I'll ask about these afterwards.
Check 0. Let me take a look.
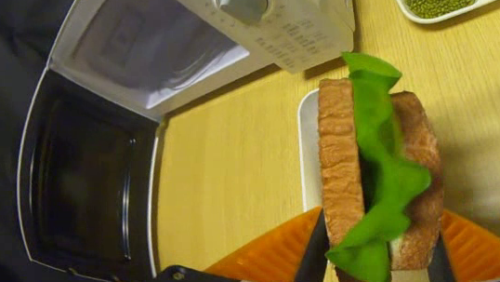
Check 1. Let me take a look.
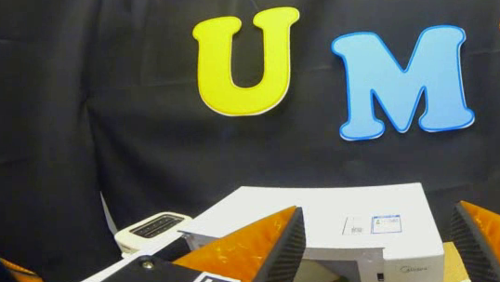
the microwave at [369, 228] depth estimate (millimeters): 427
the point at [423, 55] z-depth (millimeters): 622
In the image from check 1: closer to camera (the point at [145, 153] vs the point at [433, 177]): point at [433, 177]
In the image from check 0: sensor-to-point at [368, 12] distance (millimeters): 284
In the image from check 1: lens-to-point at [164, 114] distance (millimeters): 866
